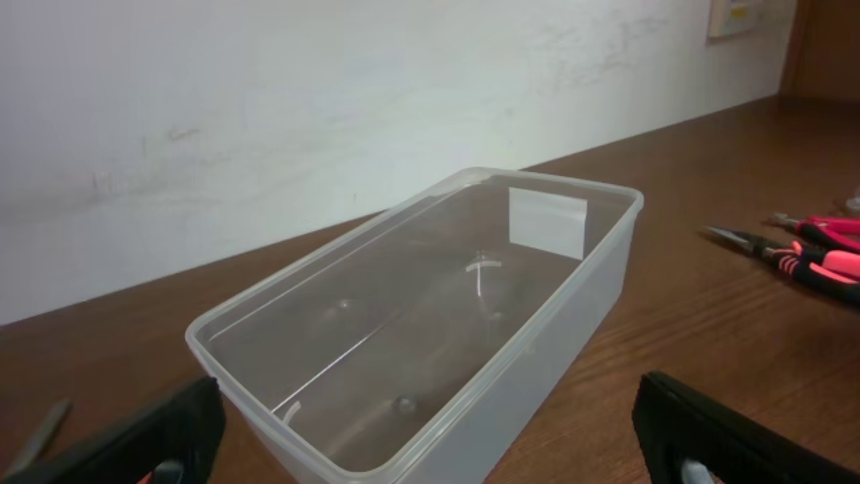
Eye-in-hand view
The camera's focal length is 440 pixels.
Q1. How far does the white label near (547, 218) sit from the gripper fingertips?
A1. My estimate: 35.3 centimeters.

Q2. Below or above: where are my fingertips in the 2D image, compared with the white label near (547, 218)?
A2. In the 2D image, the fingertips are below the white label near (547, 218).

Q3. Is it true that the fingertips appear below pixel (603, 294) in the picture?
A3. Yes.

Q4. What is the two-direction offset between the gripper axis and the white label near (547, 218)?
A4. You'd move 11.2 centimeters to the right and 9.3 centimeters down.

